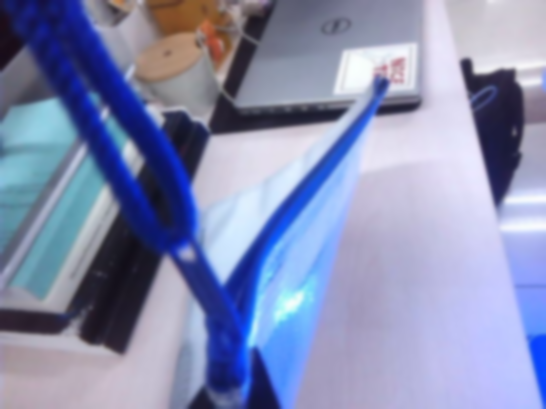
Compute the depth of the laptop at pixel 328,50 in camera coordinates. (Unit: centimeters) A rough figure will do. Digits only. 51
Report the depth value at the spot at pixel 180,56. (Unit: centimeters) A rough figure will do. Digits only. 50
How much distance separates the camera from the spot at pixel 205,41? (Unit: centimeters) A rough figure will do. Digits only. 51
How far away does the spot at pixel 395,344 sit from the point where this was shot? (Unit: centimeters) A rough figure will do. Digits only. 29
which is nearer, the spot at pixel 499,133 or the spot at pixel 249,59 spot at pixel 249,59
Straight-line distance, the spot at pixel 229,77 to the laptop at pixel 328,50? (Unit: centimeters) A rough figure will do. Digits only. 15
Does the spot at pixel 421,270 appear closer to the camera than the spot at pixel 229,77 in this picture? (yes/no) yes
